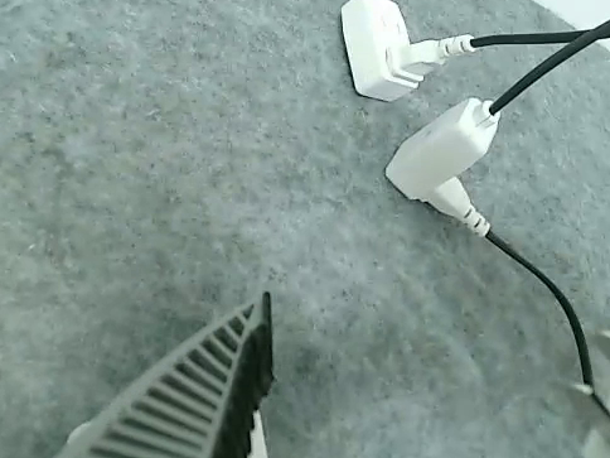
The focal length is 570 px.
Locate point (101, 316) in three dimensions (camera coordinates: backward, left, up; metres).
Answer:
(-0.174, 0.061, -0.026)

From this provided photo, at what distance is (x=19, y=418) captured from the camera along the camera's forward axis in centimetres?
15.5

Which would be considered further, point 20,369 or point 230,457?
point 20,369

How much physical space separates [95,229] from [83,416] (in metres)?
0.06

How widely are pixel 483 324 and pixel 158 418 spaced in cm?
20.3

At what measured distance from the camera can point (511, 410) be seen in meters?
0.25

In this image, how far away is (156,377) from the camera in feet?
0.32

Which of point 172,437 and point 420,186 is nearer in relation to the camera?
point 172,437

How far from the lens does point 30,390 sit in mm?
158

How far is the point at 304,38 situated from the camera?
0.27 metres

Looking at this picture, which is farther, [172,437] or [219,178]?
[219,178]

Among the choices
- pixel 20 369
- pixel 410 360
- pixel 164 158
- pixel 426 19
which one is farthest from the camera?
pixel 426 19

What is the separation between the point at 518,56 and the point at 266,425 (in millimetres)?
310

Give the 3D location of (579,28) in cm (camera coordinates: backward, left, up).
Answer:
(-46.5, -23.0, 16.8)

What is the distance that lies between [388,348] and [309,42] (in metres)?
0.15

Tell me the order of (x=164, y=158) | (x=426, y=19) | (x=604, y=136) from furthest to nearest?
(x=604, y=136)
(x=426, y=19)
(x=164, y=158)

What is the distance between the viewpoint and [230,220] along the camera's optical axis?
21.1cm

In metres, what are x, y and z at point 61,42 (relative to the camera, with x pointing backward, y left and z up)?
(-0.203, 0.086, 0.066)

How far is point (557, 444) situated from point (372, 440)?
0.11 m

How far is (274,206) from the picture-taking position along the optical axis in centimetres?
22.5

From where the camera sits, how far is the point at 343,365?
21.3cm

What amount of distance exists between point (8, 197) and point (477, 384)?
0.19 meters

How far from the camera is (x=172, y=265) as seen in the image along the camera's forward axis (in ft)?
0.63
